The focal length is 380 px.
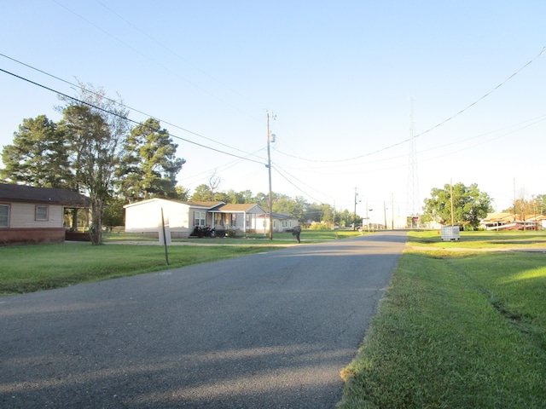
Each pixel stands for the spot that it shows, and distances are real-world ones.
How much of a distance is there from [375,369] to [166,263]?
10887mm

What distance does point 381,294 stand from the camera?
319 inches

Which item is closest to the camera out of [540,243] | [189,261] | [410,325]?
[410,325]

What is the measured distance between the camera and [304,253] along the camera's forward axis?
701 inches

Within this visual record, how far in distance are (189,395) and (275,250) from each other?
18.7 metres

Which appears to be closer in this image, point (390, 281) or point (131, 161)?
point (390, 281)

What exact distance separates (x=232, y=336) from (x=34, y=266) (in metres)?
9.72

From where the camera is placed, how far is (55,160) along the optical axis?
36.4 meters

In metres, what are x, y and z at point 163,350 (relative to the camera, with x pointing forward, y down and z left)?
(4.35, 1.66, 1.24)

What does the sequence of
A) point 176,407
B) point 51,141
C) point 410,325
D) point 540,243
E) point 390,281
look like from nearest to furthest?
point 176,407 < point 410,325 < point 390,281 < point 540,243 < point 51,141

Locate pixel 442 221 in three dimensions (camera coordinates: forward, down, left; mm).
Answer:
(77312, 3532, -34199)

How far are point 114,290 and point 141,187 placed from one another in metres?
47.1

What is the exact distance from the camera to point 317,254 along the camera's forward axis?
56.4 feet

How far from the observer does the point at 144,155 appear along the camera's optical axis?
54.8m

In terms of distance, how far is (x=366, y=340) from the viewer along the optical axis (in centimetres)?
484

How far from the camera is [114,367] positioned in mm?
3828

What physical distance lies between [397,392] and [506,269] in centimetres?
1108

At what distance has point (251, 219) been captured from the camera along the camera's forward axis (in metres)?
53.2

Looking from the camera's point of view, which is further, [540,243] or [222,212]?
[222,212]

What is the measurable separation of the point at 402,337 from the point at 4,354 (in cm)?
463

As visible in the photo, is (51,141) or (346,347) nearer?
(346,347)

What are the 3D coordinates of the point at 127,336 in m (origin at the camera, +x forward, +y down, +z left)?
(4.88, 1.68, 1.85)

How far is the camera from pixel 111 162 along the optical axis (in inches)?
960
